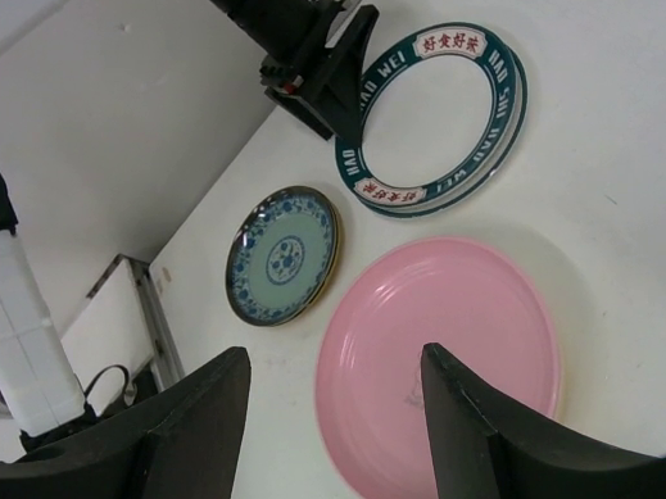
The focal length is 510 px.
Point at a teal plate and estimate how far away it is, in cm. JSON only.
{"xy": [282, 250], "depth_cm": 52.7}
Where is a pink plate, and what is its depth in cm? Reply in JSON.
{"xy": [454, 293], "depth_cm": 38.3}
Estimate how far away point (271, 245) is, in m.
0.540
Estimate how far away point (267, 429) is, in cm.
48.3
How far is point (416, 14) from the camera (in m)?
0.518
